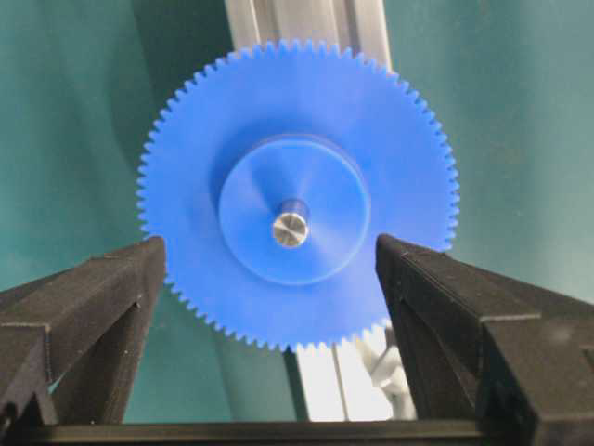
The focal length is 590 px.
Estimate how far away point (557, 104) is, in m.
0.259
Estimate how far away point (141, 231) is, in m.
0.294
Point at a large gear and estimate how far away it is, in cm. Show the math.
Pixel: (308, 127)
Endpoints: (190, 307), (396, 75)
Size in pixels = sqrt((396 - 190)^2 + (307 - 75)^2) = 310 px
Physical size ≈ 12.4 cm
Depth = focal length * physical size / size in pixels = 590 * 12.4 / 310 = 23.6 cm
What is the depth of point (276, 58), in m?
0.213
